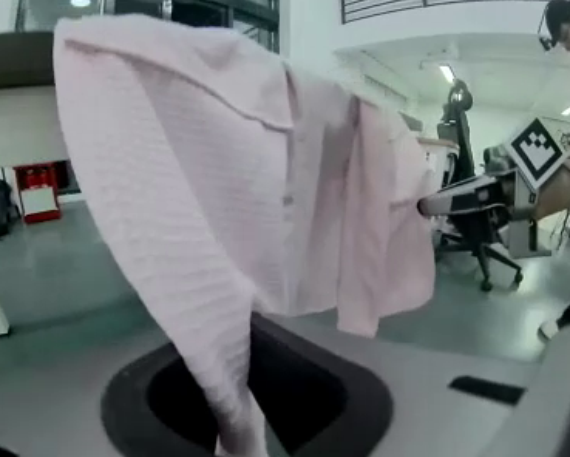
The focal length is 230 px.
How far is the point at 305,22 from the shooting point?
2937 mm

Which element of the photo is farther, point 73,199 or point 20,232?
point 73,199

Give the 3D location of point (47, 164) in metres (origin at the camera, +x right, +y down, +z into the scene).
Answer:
(-1.959, -0.489, 1.273)

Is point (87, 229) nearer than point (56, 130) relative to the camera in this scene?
Yes

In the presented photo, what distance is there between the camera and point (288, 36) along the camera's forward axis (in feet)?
9.463

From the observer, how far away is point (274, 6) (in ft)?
9.173

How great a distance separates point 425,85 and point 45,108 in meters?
8.743

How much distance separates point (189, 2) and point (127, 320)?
3442mm

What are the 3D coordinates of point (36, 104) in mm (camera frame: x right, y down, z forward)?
(-2466, -1217, 1311)

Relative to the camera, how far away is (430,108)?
674.2 cm

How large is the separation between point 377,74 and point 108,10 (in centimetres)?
549.7

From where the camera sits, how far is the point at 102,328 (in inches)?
21.03

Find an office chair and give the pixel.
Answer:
(475, 241)

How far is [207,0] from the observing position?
6.698 feet

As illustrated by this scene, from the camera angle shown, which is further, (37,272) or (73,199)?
(73,199)

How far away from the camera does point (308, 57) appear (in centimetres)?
321.8

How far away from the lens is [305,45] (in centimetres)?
308.5

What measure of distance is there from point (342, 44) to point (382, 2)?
102.6cm
